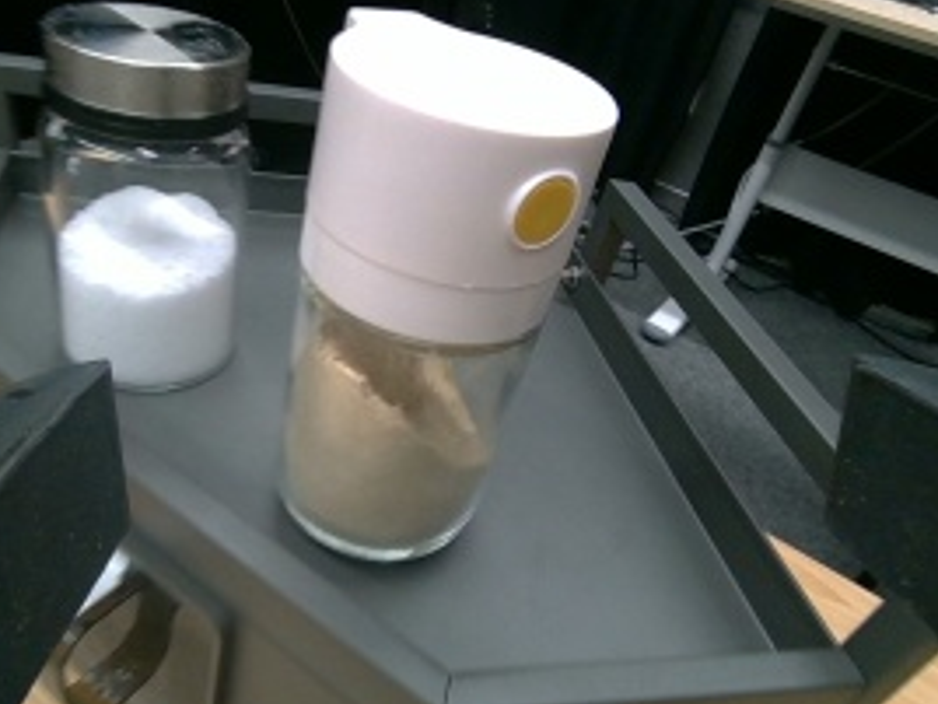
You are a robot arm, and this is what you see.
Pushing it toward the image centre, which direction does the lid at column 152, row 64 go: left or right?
right

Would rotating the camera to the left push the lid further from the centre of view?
no

